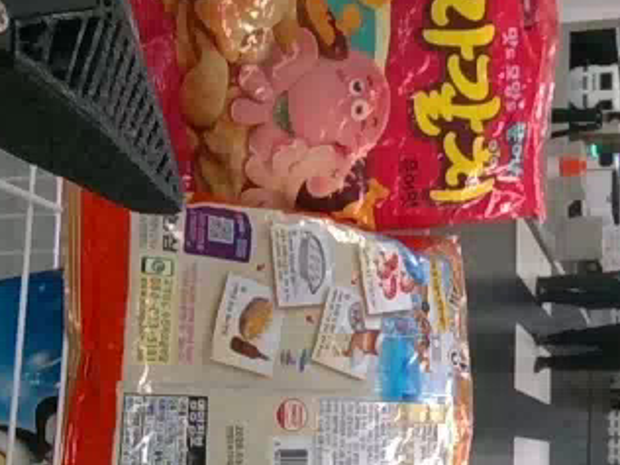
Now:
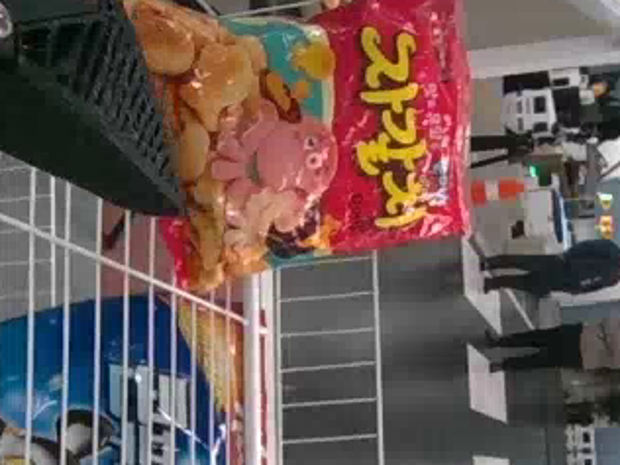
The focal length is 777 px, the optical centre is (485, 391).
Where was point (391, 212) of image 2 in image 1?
[451, 184]
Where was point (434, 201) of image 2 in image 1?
[504, 174]
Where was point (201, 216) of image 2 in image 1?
[215, 169]
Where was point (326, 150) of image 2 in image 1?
[376, 98]
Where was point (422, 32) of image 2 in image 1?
out of view
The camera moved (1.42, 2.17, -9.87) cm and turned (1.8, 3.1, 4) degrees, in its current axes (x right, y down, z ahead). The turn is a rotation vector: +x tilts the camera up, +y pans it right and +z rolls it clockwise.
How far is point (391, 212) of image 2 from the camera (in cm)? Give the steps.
Same point in image 1: (451, 184)
Lens distortion: small
Corrected for the turn = (451, 184) rotated by (-1.8, -3.1, -4) degrees = (396, 213)
Disparity in x = 396 - 391 = 5 px, too small to triangulate
Depth by eye: about 53.6 cm
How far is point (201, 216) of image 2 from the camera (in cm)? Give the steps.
Same point in image 1: (215, 169)
Lens distortion: small
Corrected for the turn = (215, 169) rotated by (-1.8, -3.1, -4) degrees = (155, 212)
Disparity in x = 155 - 201 = -46 px
Pixels from centre = 155 - 485 = -330 px
Depth = (focal length * move right - pixels from centre * move ahead) / disparity = (777 * 1.42 - (-330) * (-9.87)) / (-46) = (1103.34 - 3257.1) / (-46) = -2153.76 / (-46) = 46.8 cm
